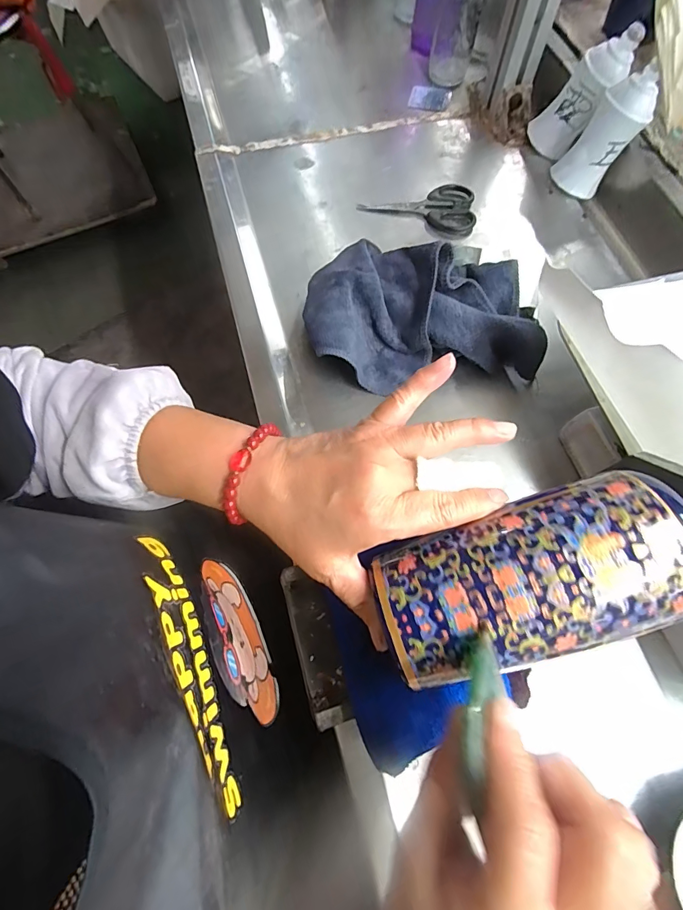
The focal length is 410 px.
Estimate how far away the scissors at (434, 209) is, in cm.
47.7
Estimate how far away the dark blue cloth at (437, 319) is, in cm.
39.1
